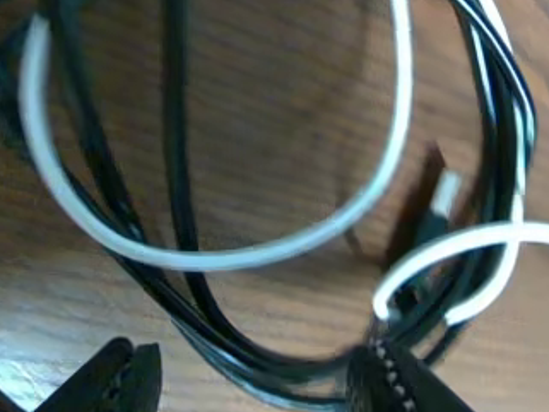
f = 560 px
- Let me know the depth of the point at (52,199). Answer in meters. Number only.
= 0.116
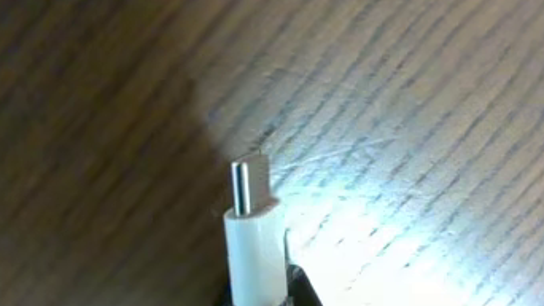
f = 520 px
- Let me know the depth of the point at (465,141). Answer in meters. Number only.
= 0.098
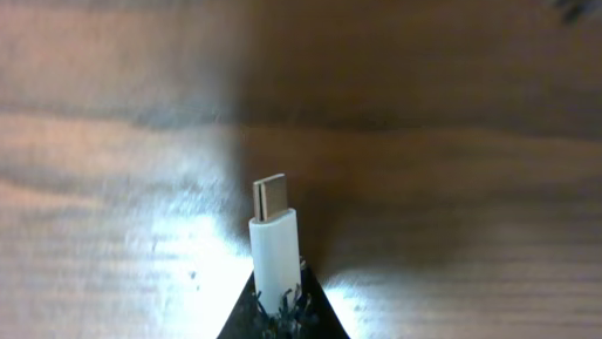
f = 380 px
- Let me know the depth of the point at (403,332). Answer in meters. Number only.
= 0.101
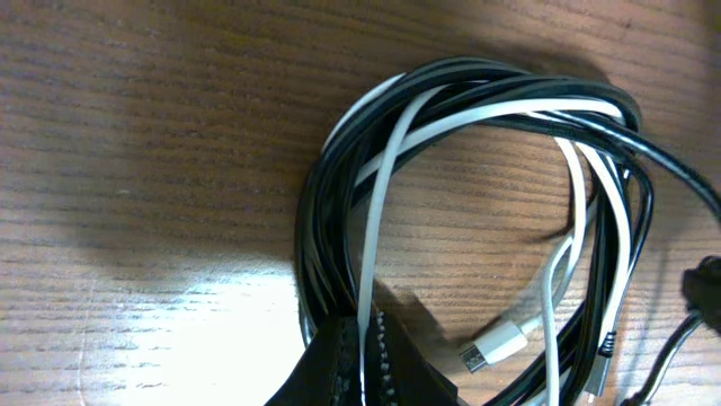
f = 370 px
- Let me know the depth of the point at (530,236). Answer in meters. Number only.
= 0.131
